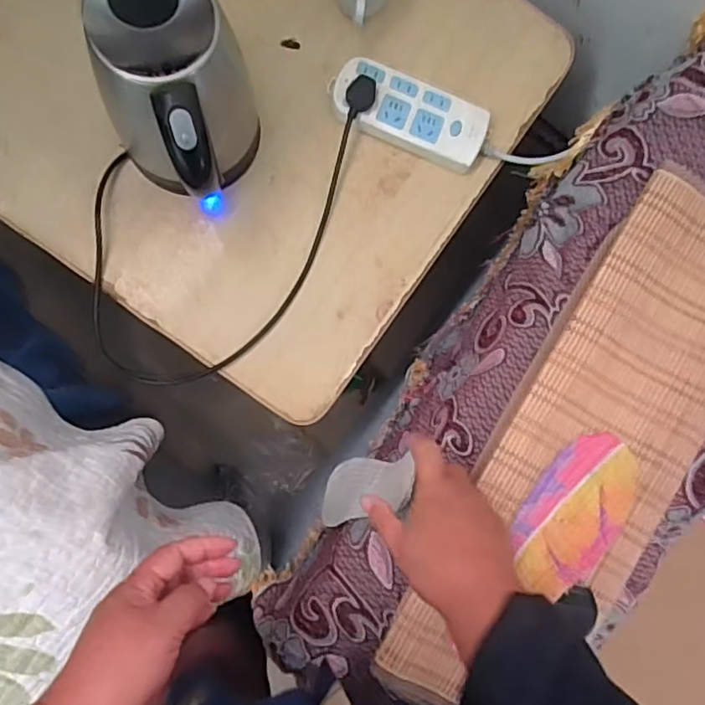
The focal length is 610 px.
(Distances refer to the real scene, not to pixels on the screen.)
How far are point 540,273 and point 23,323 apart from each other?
796 mm

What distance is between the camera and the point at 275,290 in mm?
722

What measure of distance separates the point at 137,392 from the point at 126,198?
19.01 inches

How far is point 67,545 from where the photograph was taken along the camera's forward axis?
1.894 feet

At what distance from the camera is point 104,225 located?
0.700 meters

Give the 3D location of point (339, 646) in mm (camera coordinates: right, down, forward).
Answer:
(-13, 284, 594)

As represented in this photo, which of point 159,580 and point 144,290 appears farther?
point 144,290

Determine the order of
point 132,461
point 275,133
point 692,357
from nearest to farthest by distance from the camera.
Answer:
1. point 692,357
2. point 132,461
3. point 275,133

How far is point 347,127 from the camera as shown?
2.334 ft

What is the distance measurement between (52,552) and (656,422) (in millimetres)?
570

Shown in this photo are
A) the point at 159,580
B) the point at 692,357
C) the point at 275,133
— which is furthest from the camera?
the point at 275,133

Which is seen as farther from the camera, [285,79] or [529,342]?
[285,79]

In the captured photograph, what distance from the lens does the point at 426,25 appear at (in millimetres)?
734

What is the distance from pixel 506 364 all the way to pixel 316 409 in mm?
230

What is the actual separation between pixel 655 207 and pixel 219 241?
461 millimetres

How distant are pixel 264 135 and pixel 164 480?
0.694 meters

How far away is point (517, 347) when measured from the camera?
602mm

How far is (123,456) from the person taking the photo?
2.134ft

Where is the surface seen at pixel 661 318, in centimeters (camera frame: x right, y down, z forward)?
(28.8, -3.2, 57.2)

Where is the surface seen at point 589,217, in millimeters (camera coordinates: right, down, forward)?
(239, -136, 619)

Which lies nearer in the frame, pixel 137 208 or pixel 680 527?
pixel 680 527

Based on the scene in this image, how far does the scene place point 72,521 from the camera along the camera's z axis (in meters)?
0.583

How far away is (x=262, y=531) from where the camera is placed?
1065 mm
